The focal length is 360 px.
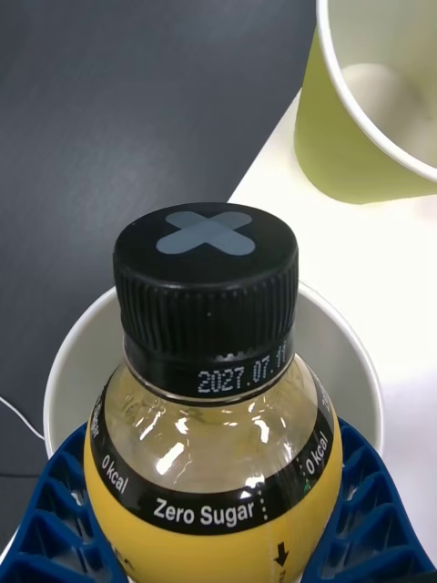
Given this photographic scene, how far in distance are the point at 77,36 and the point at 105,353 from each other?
1.16 m

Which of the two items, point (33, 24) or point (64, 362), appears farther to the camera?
point (33, 24)

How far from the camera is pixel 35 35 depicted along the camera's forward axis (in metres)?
1.05

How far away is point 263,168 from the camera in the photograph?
1.387 ft

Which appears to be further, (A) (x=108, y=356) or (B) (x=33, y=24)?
(B) (x=33, y=24)

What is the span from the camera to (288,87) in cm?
95.5

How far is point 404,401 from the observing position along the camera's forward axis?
0.44 m

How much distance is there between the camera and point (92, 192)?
106.0cm

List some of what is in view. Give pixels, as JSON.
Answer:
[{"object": "bottle", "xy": [212, 402]}]

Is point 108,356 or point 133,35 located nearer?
point 108,356

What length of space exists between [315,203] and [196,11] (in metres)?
0.88

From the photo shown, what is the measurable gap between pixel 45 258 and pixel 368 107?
1.00 meters

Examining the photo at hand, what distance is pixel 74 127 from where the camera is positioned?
1.07 meters

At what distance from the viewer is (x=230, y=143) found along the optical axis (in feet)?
3.21

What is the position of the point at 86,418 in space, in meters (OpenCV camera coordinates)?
(-0.096, 0.091, 0.260)

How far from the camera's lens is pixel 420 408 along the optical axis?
44.2 cm

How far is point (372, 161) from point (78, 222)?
100.0 cm

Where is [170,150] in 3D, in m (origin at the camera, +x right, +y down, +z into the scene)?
(-0.131, -0.401, 1.004)
